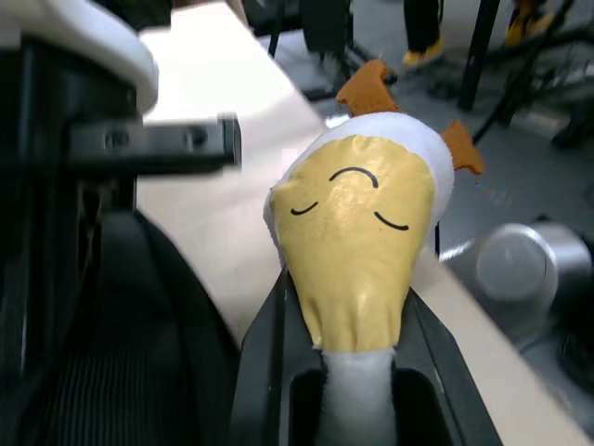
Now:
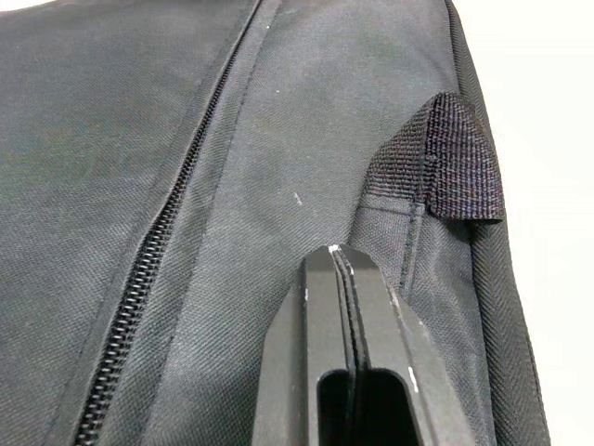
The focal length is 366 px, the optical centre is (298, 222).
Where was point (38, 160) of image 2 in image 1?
out of view
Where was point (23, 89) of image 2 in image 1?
out of view
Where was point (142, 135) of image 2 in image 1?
out of view
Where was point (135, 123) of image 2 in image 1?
out of view
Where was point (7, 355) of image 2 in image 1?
out of view
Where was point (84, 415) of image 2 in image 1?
out of view
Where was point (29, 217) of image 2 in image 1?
out of view
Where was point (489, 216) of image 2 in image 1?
moved
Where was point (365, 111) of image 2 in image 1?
out of view
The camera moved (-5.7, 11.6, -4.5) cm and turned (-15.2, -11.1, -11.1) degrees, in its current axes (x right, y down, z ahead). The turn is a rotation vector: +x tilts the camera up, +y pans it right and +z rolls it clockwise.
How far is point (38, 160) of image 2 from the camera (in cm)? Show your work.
Match in image 1: out of view, so can't triangulate
Depth by eye: about 12.2 cm
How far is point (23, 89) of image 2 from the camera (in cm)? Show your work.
Match in image 1: out of view, so can't triangulate
Depth by eye: about 14.7 cm
